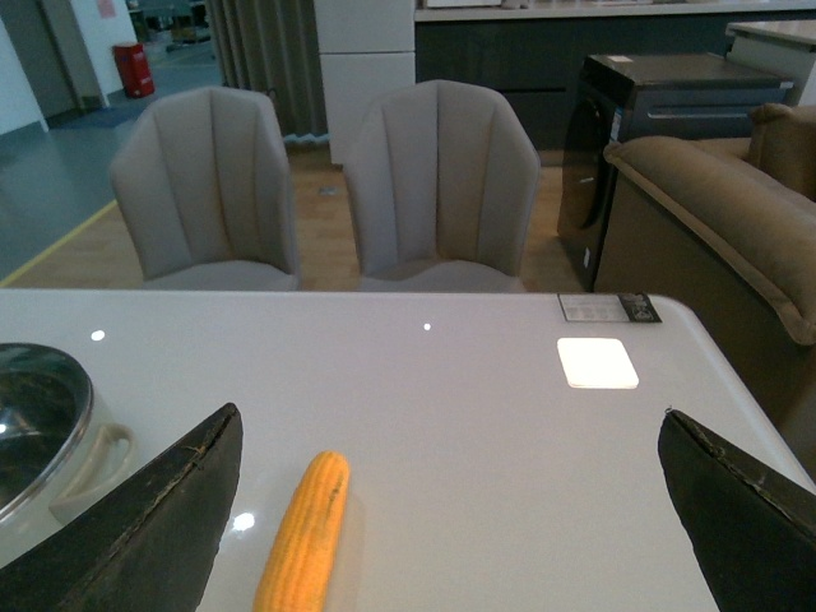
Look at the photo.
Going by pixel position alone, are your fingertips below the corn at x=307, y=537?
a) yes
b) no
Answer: b
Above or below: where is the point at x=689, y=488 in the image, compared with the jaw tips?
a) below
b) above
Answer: a
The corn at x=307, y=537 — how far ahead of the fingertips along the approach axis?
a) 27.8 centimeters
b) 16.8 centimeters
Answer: b
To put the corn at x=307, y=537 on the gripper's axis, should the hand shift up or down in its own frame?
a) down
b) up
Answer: a
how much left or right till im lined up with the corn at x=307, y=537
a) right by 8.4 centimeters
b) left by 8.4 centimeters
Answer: b
